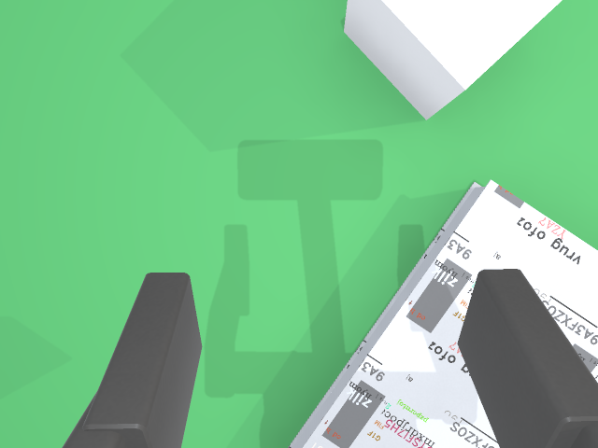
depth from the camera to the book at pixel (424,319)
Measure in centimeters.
Its depth is about 18 cm.

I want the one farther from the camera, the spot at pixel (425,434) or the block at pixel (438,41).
Farther: the spot at pixel (425,434)

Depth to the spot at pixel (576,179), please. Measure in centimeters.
Around 20 cm.

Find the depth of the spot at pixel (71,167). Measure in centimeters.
I'd estimate 21 cm.

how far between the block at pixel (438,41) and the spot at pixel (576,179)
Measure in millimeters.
I get 102 mm.

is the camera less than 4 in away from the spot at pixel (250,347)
No

